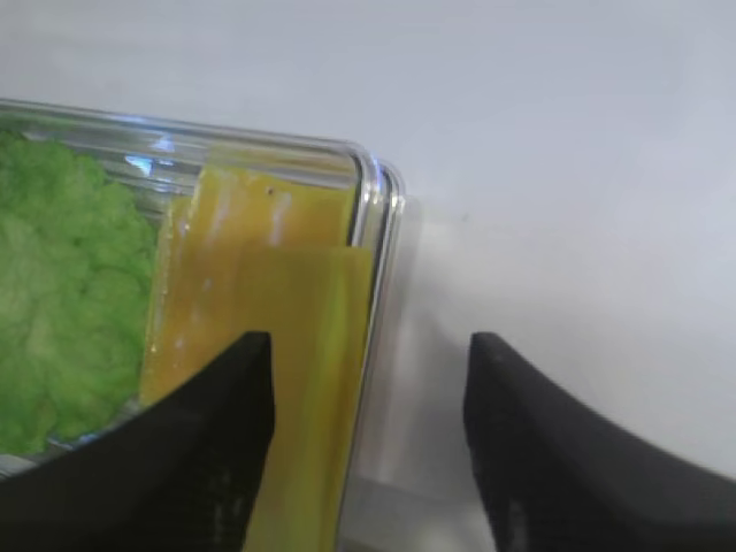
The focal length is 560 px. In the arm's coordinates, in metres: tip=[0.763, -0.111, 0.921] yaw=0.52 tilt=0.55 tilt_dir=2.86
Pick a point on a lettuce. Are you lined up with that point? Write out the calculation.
Lettuce: pixel (77, 246)
Going straight down, the gripper lands at: (456, 334)
Error right in the image ≈ -0.134 m
Error up in the image ≈ 0.030 m
Image right, in the arm's axes = (cos(yaw), sin(yaw)) = (cos(0.52), sin(0.52)) = (0.868, 0.497)
Image up, in the arm's axes = (-sin(yaw), cos(yaw)) = (-0.497, 0.868)
Move = error right × image right + error up × image up = -0.134 × (0.868, 0.497) + 0.030 × (-0.497, 0.868) = (-0.131, -0.041) m
New position = tip + move = (0.763, -0.111) + (-0.131, -0.041) = (0.632, -0.152) m
Length of the move = √((-0.131)² + (-0.041)²) = 0.137 m
Lined up (within 0.02 m)? 0.137 ≥ 0.02, so no
